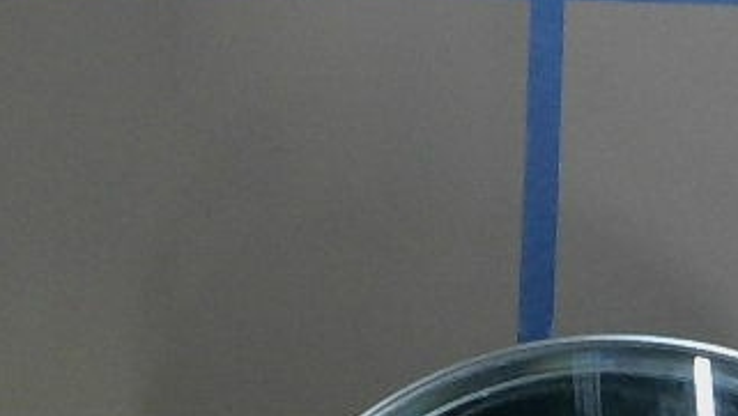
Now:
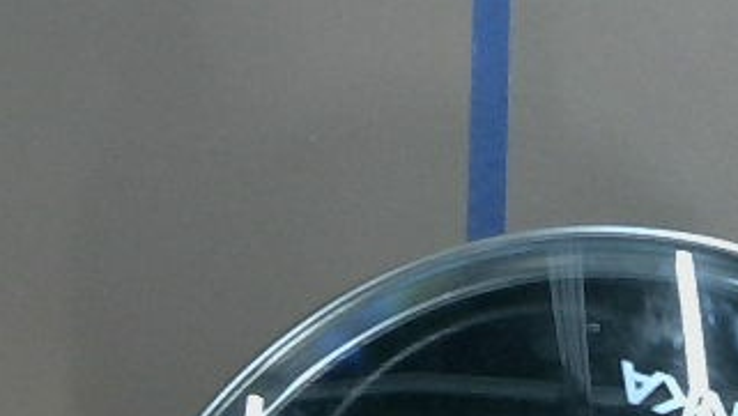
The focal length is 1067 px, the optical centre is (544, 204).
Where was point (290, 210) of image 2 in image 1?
[357, 285]
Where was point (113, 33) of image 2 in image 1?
[197, 118]
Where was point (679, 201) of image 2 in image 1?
[715, 282]
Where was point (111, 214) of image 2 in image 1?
[192, 286]
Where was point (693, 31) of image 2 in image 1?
[730, 123]
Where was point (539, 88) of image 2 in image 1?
[587, 175]
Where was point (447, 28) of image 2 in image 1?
[503, 118]
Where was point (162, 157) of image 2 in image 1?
[239, 234]
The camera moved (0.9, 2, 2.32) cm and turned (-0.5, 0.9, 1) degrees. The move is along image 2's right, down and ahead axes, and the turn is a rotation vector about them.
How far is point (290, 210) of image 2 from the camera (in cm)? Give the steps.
Same point in image 1: (357, 285)
Lens distortion: small
Without the rotation = (357, 285) rotated by (0.5, -0.9, -1) degrees = (341, 279)
Disparity in y = 279 - 210 = 69 px
Pixels from centre = 279 - 204 = 75 px
Depth = (focal length * move down - pixels from centre * move ahead) / disparity = (1067 * 2 - 75 * 2.32) / 69 = (2134 - 174) / 69 = 1960 / 69 = 28.4 cm
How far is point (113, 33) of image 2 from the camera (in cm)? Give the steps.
Same point in image 1: (197, 118)
Lens distortion: small
Without the rotation = (197, 118) rotated by (0.5, -0.9, -1) degrees = (177, 114)
Disparity in y = 114 - 33 = 81 px
Pixels from centre = 114 - 204 = -90 px
Depth = (focal length * move down - pixels from centre * move ahead) / disparity = (1067 * 2 - (-90) * 2.32) / 81 = (2134 - (-208.8)) / 81 = 2342.8 / 81 = 28.9 cm
